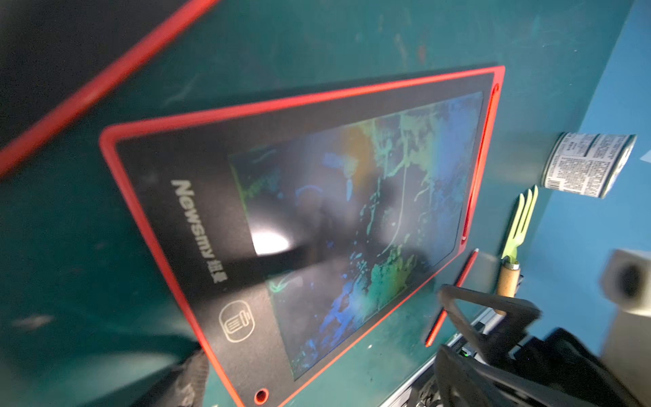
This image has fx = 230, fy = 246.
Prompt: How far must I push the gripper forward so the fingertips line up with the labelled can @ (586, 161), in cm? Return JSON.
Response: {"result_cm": 21.0}

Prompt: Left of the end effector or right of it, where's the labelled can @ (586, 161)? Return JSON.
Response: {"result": "right"}

